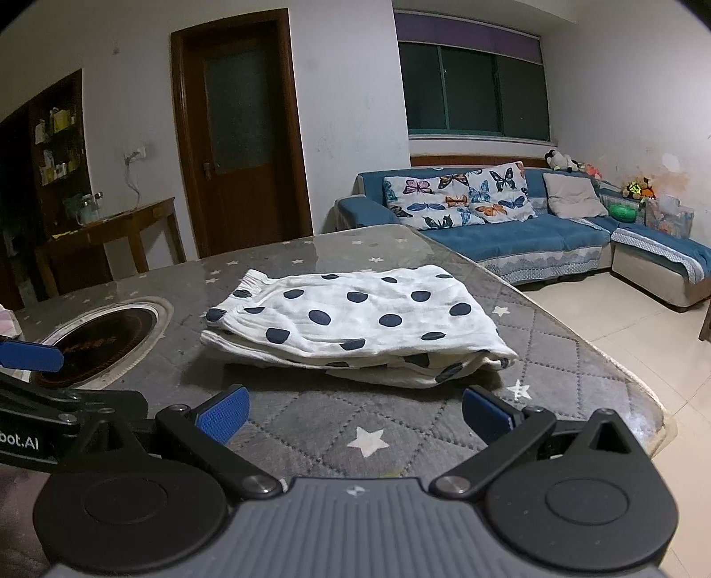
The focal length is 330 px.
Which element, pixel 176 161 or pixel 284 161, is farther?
pixel 284 161

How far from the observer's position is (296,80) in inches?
72.60

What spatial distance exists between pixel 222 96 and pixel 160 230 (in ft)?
3.69

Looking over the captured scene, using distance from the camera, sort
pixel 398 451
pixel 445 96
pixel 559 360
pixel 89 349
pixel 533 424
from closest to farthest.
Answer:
pixel 533 424
pixel 398 451
pixel 559 360
pixel 89 349
pixel 445 96

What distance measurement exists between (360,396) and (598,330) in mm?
1694

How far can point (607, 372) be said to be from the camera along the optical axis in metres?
0.20

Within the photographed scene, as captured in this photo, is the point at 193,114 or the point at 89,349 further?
the point at 193,114

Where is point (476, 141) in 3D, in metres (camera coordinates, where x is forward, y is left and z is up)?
(2.677, -1.141, 1.582)

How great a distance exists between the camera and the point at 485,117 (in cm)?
280.5

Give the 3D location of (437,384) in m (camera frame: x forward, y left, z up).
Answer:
(0.219, -0.056, -0.052)

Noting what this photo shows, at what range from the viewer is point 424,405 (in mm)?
209

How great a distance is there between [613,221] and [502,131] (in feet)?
5.20

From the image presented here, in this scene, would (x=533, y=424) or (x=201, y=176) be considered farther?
(x=201, y=176)

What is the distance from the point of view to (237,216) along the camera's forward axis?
2.37 m

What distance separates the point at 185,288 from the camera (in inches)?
18.88

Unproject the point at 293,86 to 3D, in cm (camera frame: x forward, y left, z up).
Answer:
(184.2, 42.0, 150.3)

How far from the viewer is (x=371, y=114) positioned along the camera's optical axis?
2047mm

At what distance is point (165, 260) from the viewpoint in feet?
7.15

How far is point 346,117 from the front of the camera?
202.7cm

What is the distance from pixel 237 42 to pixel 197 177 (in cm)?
115.1

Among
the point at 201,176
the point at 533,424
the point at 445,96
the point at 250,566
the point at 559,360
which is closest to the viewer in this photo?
the point at 250,566

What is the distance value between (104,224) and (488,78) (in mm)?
3580

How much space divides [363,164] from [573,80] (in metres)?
2.61
